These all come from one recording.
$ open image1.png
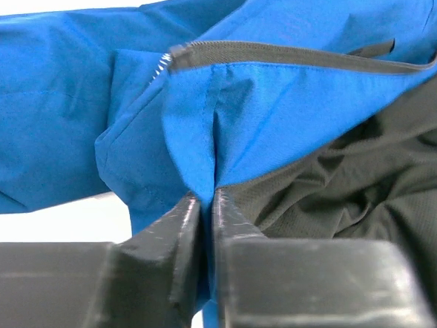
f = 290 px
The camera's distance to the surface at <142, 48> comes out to 26 centimeters.
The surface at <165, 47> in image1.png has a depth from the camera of 26 centimeters.
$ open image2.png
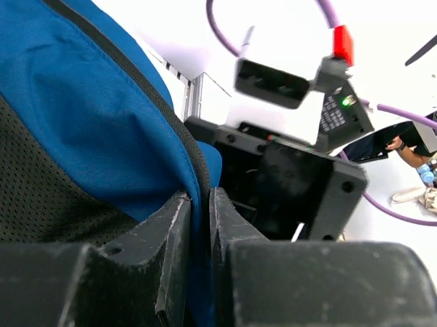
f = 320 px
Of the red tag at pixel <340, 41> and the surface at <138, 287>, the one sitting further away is the red tag at pixel <340, 41>.
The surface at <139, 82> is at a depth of 15 centimeters.
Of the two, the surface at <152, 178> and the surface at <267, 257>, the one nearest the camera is the surface at <267, 257>.
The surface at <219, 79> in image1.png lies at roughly 12 centimeters from the camera.
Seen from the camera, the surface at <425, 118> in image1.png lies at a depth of 26 centimeters.
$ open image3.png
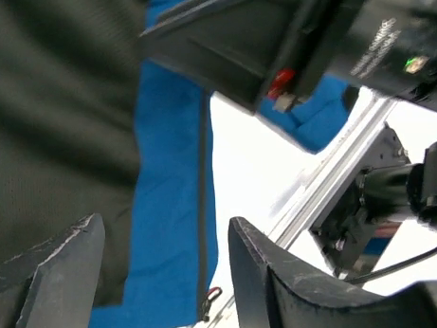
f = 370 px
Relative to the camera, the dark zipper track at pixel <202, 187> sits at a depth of 32 centimeters.
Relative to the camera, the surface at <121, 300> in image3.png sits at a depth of 27 centimeters.
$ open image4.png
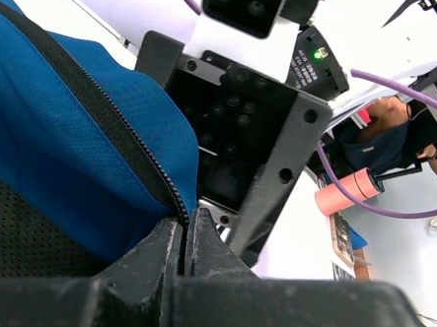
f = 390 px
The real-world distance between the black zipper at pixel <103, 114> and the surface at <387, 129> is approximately 167 centimeters.
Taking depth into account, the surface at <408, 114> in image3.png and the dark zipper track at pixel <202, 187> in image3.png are 36 centimeters apart.
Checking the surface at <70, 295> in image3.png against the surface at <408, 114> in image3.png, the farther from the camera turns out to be the surface at <408, 114> in image3.png.
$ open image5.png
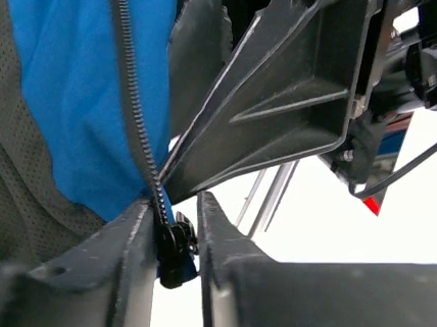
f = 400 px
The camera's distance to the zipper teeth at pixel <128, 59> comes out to 15 centimeters.
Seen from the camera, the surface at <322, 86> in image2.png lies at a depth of 18 centimeters.
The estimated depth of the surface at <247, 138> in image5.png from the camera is 15 centimeters.
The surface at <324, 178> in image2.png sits 19 centimeters from the camera.
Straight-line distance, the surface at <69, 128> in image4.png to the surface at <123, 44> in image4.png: 55 centimeters.
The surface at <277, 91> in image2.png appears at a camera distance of 18 centimeters.
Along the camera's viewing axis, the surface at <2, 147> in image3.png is 22 centimeters out.
